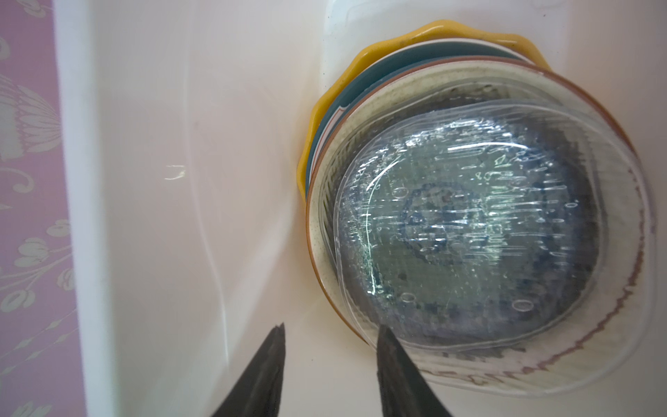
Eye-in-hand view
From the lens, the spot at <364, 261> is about 6.5 inches away.
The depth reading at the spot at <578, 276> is 5.1 inches.
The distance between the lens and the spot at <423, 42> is 5.8 inches.
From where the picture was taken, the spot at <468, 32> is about 5.7 inches away.
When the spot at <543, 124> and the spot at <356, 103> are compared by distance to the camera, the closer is the spot at <543, 124>.
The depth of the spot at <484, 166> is 5.5 inches.
